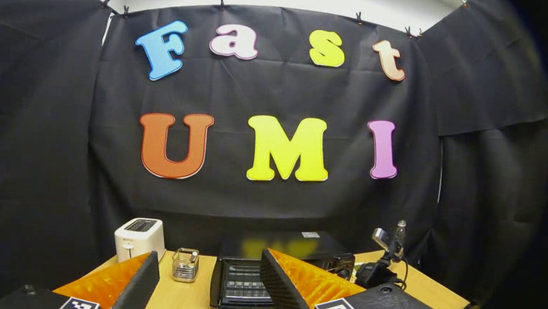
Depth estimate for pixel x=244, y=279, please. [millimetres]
543 mm
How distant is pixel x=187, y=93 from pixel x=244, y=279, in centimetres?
80.5 cm
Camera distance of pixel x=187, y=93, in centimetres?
87.2 cm
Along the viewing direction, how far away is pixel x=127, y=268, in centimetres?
9.5 cm
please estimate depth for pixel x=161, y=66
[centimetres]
85.2 cm
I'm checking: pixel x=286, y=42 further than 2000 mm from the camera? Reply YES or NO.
NO
